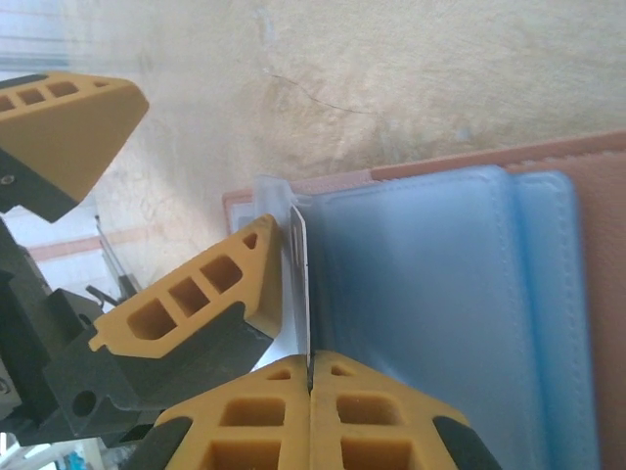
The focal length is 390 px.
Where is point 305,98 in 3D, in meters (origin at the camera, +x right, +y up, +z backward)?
(-0.002, 0.041, -0.118)

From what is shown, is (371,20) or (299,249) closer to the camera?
(371,20)

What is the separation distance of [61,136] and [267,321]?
4.86 inches

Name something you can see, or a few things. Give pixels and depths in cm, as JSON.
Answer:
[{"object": "card holder", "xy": [422, 295], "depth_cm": 8.3}, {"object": "thin credit card", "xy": [301, 276], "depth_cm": 11.2}]

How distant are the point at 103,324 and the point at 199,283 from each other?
2.6cm

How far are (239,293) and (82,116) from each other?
115mm

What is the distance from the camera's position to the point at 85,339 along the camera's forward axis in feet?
0.320

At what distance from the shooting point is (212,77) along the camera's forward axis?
0.169 m

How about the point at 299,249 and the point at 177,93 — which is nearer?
the point at 299,249

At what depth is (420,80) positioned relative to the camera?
0.084 metres

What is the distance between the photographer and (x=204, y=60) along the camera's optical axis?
0.562 feet

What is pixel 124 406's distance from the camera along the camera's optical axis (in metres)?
0.090

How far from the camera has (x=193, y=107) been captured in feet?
0.637

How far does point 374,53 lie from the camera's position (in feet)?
0.305

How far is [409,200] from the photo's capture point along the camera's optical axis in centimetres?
8.0

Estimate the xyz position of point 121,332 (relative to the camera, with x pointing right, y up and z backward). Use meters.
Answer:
(-0.049, -0.026, -0.099)

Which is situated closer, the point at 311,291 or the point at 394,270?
the point at 394,270

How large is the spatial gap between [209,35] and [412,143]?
117 mm
